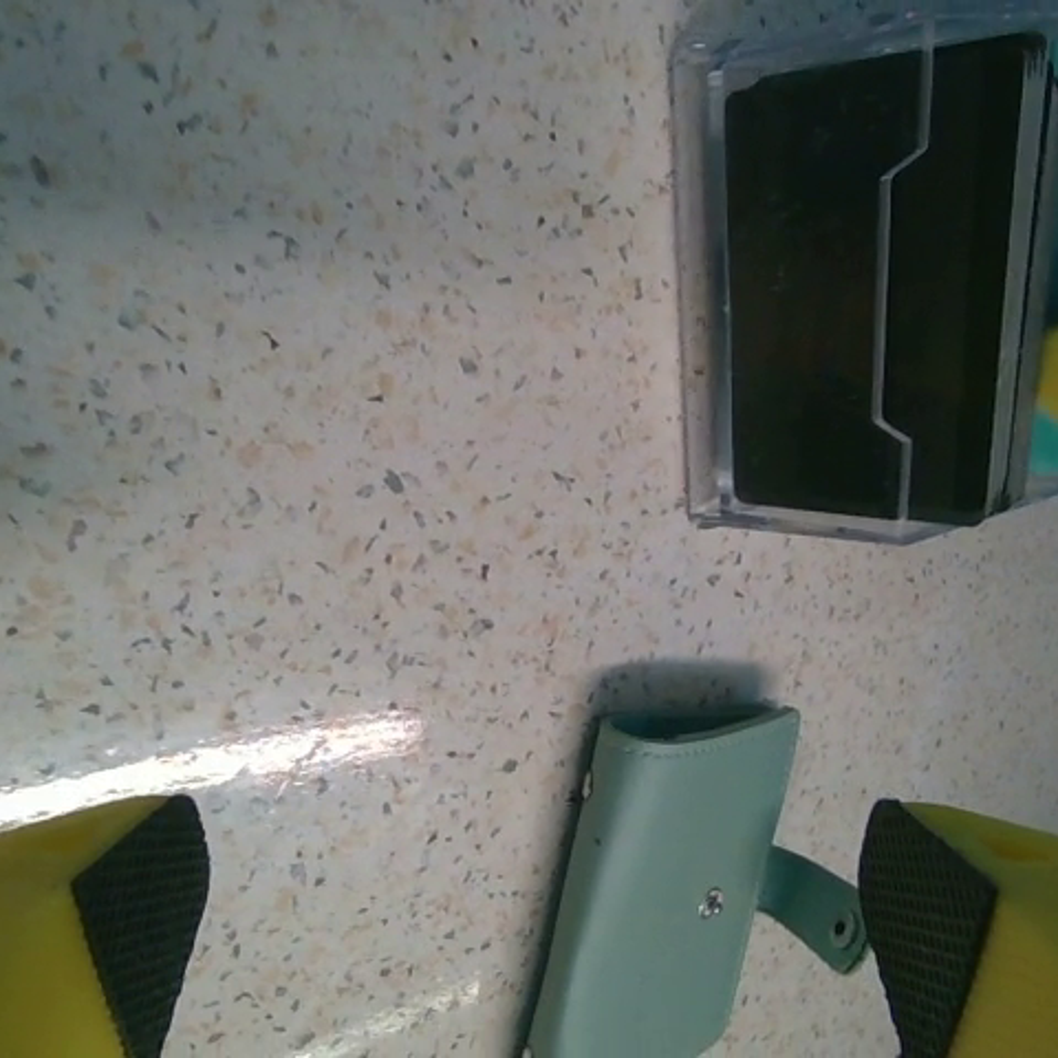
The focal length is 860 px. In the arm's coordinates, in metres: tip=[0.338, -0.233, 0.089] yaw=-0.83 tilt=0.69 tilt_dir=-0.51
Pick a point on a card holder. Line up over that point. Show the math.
Card holder: pixel (675, 858)
Going straight down, the gripper lands at: (268, 629)
Offset right in the picture ≈ 0.091 m
Offset up in the picture ≈ -0.079 m
Picture right, in the arm's axes = (cos(yaw), sin(yaw)) = (cos(-0.83), sin(-0.83)) = (0.675, -0.738)
Picture up, in the arm's axes = (-sin(yaw), cos(yaw)) = (0.738, 0.675)
Move = offset right × picture right + offset up × picture up = 0.091 × (0.675, -0.738) + (-0.079) × (0.738, 0.675) = (0.003, -0.120) m
Goal = tip + move = (0.338, -0.233) + (0.003, -0.120) = (0.341, -0.353) m
Distance to move = √(0.003² + (-0.120)²) = 0.120 m
Lined up already (within 0.02 m)? 0.120 ≥ 0.02, so no
